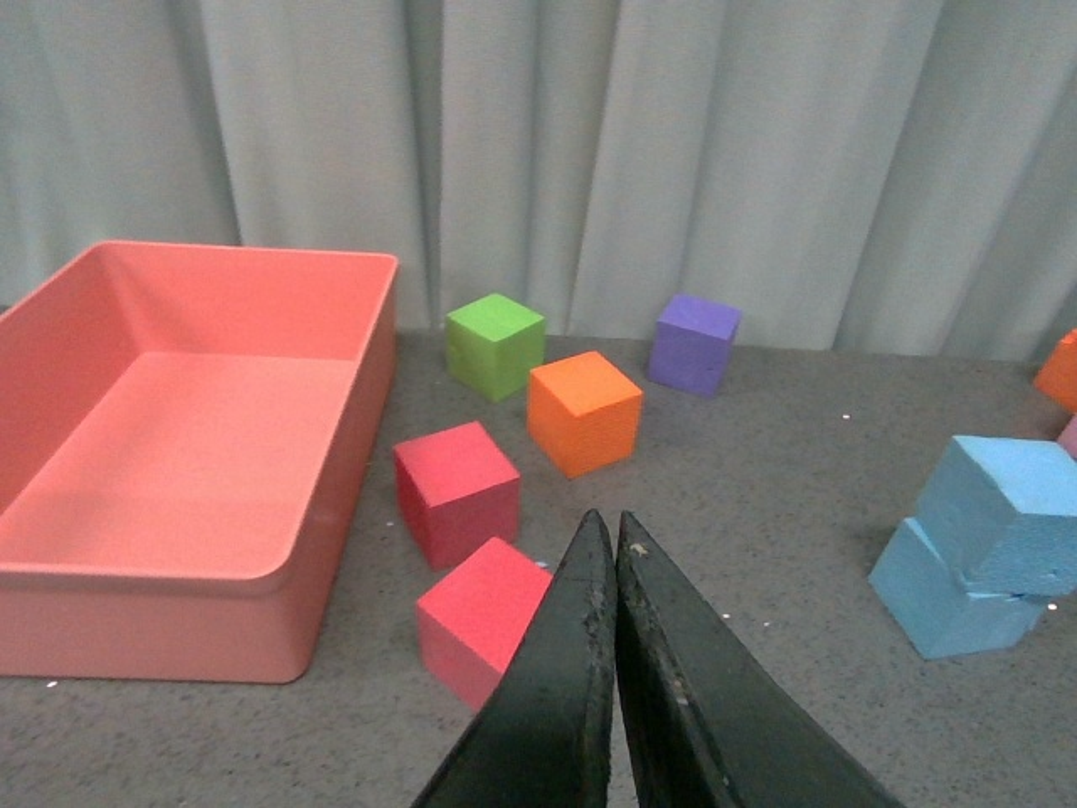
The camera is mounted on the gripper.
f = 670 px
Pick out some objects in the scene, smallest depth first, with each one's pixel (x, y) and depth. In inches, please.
pink cube: [473, 621]; 12.7 in
light blue cube: [1000, 512]; 13.1 in
light blue cube: [936, 611]; 14.9 in
pink cube: [456, 490]; 15.5 in
orange cube: [584, 413]; 18.2 in
pink plastic bin: [187, 433]; 20.1 in
green cube: [493, 342]; 21.1 in
pink cube: [1067, 438]; 22.1 in
gray curtain: [872, 175]; 22.4 in
purple cube: [692, 347]; 22.6 in
orange cube: [1057, 377]; 24.8 in

